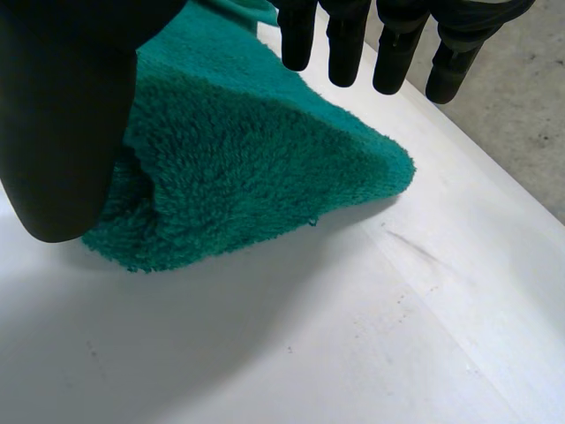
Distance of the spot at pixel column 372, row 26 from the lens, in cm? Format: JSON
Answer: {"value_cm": 73.4}
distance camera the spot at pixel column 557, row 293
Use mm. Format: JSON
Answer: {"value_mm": 313}
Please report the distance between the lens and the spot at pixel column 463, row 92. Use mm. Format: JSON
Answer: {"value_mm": 643}
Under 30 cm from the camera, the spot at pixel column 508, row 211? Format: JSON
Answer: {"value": false}
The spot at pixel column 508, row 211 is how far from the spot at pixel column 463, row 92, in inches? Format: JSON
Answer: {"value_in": 12.6}
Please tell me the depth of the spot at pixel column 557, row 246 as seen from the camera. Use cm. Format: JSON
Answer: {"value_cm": 43.8}
